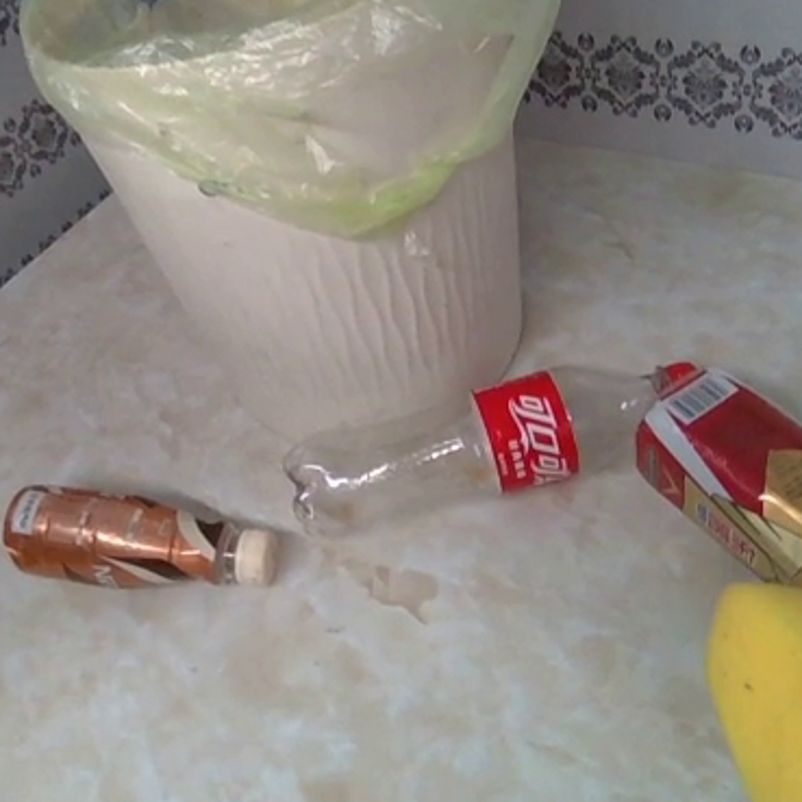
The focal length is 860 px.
* **the cream bin at 327,285 forward separation from fingertips along the tool axis:** 0.337m
* **the brown bottle at 120,535 forward separation from fingertips along the tool axis:** 0.324m
* **the red-and-gold bottle at 783,492 forward separation from fingertips along the tool axis:** 0.248m
* **end effector lateral offset to the brown bottle at 120,535:** left: 0.095m
* **lateral correction for the cream bin at 327,285:** right
* **the red-and-gold bottle at 783,492 sideways correction:** right: 0.234m
